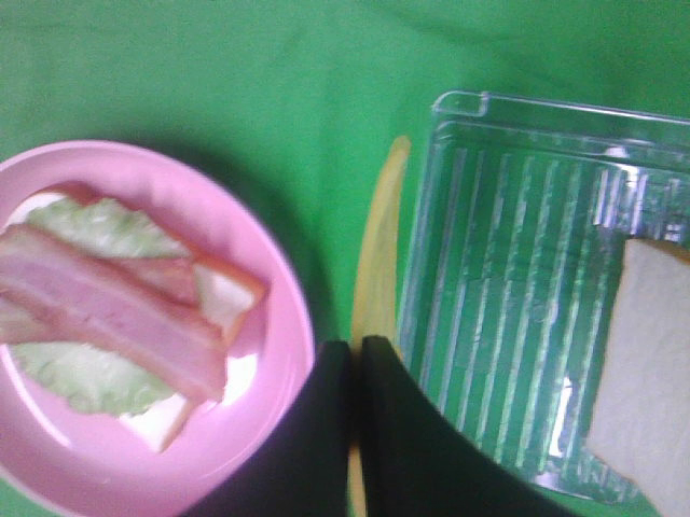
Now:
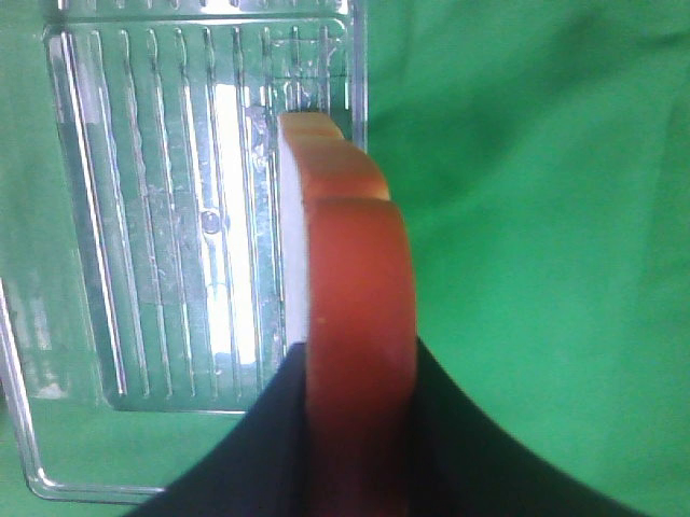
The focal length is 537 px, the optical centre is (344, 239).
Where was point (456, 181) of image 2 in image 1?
out of view
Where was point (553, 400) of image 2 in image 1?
out of view
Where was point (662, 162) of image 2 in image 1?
out of view
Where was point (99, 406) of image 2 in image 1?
hidden
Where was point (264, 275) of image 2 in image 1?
[570, 363]
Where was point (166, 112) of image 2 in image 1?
[524, 219]
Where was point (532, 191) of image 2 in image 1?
out of view
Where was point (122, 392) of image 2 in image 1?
hidden
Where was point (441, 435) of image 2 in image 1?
on the gripper
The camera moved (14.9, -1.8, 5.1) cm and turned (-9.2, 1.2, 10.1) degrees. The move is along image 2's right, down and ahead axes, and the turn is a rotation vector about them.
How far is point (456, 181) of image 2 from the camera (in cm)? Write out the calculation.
In image 1: out of view, so can't triangulate
Depth ≈ 21.7 cm
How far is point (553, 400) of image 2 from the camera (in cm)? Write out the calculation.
In image 1: out of view, so can't triangulate
Depth ≈ 24.2 cm
